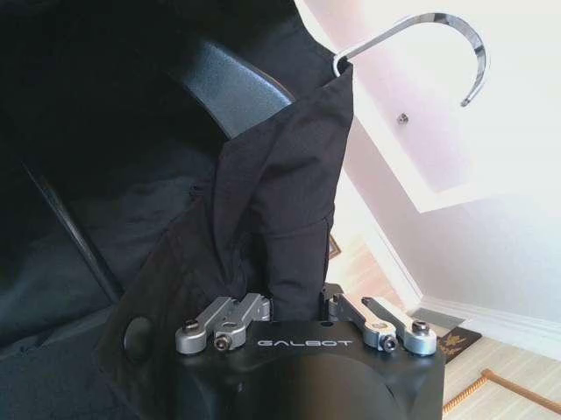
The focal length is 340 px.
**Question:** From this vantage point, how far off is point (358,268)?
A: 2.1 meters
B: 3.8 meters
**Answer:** B

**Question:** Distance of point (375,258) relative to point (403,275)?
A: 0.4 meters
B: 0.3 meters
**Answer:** A

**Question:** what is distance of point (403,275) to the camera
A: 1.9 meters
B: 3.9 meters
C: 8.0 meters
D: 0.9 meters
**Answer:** B

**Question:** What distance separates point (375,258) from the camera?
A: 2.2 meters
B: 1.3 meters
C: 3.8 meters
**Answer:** C

